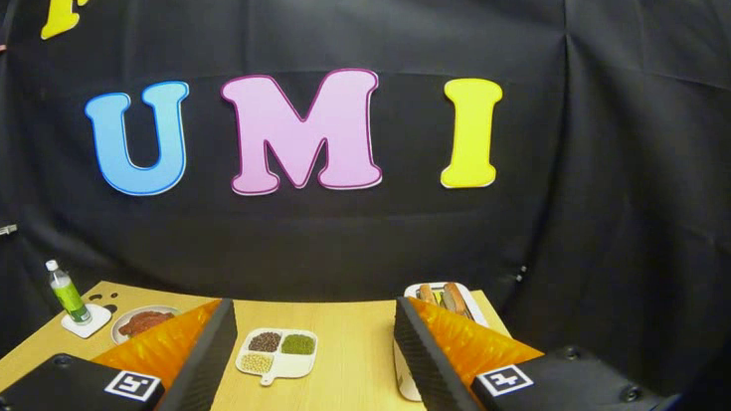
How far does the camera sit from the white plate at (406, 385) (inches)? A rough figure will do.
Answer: About 18 inches
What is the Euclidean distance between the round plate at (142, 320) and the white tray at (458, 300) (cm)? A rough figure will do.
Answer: About 71 centimeters
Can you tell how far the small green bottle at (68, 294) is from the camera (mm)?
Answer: About 534 millimeters
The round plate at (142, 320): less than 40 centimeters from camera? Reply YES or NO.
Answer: NO
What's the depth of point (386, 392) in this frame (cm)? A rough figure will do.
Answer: About 50 centimeters
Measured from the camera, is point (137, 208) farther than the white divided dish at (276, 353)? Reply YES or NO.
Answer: YES
